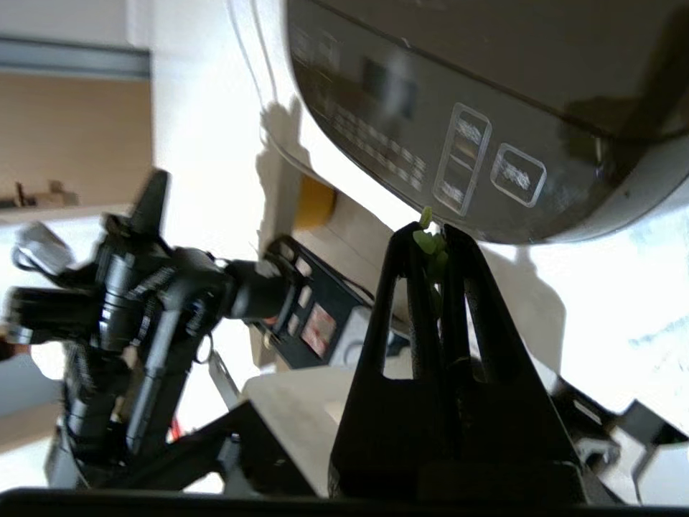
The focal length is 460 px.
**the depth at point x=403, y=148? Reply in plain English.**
The camera is separated from point x=403, y=148 by 22.3 cm.

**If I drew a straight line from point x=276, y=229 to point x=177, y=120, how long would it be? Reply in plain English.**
In the real scene, point x=276, y=229 and point x=177, y=120 are separated by 41.9 cm, point to point.

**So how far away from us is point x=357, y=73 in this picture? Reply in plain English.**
Judging by eye, point x=357, y=73 is 23.7 cm from the camera.

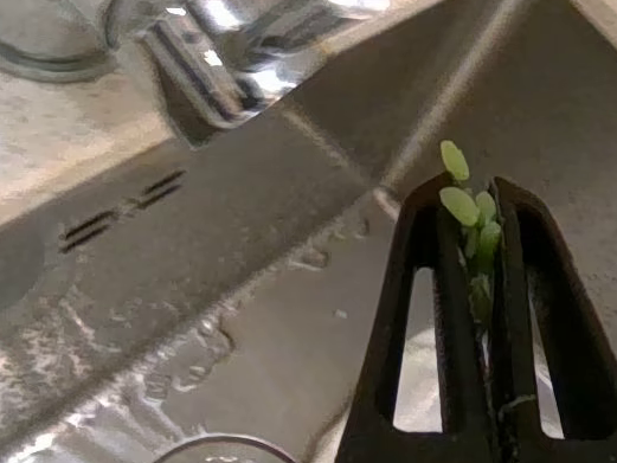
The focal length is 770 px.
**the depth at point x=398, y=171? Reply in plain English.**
The camera is separated from point x=398, y=171 by 54.3 cm.

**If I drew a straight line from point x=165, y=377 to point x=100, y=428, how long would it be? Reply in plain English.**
In the real scene, point x=165, y=377 and point x=100, y=428 are separated by 4.4 cm, point to point.

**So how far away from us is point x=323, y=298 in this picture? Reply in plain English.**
Judging by eye, point x=323, y=298 is 50.2 cm from the camera.

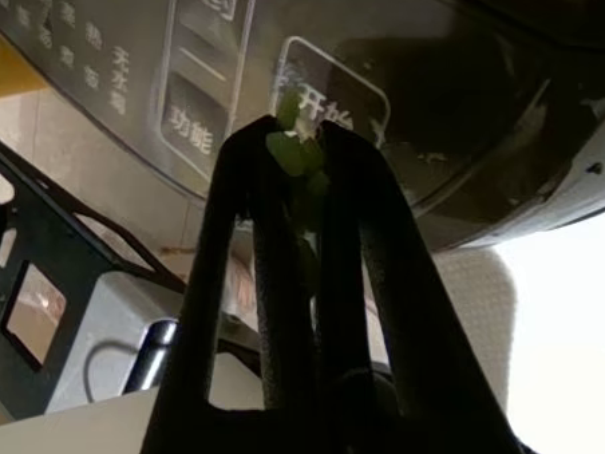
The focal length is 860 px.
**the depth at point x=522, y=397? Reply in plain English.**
The camera is separated from point x=522, y=397 by 37.7 cm.

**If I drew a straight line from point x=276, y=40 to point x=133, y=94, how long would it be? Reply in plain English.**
In the real scene, point x=276, y=40 and point x=133, y=94 are separated by 4.5 cm, point to point.

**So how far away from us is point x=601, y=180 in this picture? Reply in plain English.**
Judging by eye, point x=601, y=180 is 13.0 cm from the camera.

